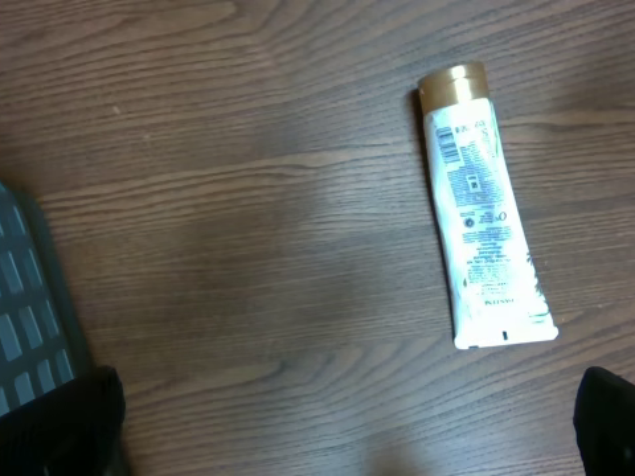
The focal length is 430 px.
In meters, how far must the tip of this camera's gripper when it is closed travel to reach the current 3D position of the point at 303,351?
0.263

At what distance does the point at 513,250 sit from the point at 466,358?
105 millimetres

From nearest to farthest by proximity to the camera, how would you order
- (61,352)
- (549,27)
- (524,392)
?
(61,352) → (549,27) → (524,392)

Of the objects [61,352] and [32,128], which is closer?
[61,352]

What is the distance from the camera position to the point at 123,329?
1.162 feet

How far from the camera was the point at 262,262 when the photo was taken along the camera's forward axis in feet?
1.136

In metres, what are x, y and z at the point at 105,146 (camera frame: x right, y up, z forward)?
(-0.165, 0.072, 0.343)

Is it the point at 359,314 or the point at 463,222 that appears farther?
the point at 359,314

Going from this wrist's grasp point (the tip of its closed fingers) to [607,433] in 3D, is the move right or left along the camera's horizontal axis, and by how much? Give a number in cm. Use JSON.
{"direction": "right", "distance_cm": 4.7}

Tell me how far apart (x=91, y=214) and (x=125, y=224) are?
1.05 inches

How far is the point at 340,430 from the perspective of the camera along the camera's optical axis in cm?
35.5

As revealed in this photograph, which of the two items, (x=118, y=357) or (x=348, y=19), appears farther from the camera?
(x=118, y=357)

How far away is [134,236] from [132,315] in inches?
2.52

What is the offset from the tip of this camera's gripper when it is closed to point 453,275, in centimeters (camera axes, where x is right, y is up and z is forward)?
(10.0, 0.5, 23.2)

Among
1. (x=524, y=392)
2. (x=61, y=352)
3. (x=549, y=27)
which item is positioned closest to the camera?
(x=61, y=352)

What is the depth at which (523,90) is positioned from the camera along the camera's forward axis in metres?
0.329

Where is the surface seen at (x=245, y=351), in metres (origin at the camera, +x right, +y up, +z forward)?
(-0.058, -0.092, 0.352)

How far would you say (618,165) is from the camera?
1.086 ft

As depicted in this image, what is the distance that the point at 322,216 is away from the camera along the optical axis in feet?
1.121

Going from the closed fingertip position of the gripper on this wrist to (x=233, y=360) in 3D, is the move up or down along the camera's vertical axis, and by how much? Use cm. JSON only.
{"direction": "down", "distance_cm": 6.6}

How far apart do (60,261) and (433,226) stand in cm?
29.8

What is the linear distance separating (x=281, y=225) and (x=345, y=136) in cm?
8.6

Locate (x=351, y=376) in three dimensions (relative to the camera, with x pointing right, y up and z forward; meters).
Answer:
(0.028, -0.113, 0.351)

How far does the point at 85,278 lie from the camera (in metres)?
0.352

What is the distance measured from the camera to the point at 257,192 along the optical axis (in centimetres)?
34.2

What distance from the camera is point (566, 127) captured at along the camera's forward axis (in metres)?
0.330

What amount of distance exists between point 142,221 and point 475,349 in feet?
0.946
